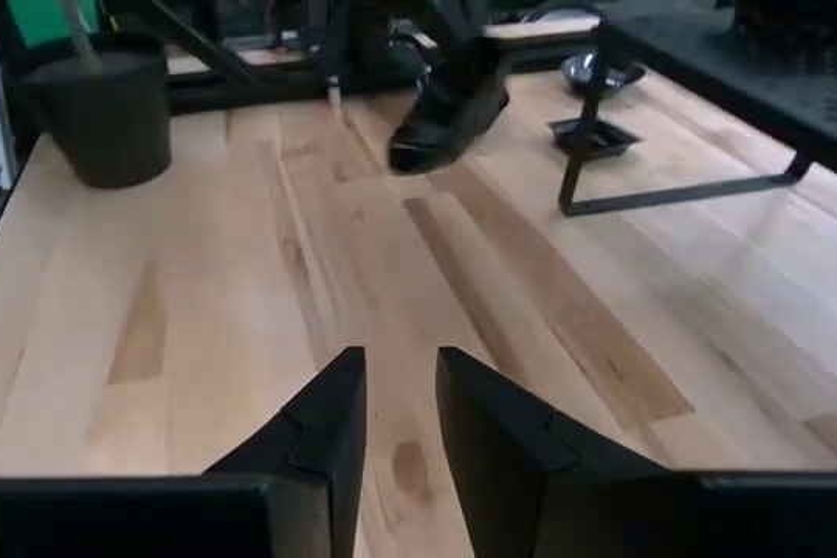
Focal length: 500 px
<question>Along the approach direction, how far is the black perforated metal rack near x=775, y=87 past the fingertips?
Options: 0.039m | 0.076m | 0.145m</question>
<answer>0.145m</answer>
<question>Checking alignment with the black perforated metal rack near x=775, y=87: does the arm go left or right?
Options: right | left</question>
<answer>right</answer>
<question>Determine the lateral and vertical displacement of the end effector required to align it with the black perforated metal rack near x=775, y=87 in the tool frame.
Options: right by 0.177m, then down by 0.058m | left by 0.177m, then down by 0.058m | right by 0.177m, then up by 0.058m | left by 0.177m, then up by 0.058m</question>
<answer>right by 0.177m, then up by 0.058m</answer>
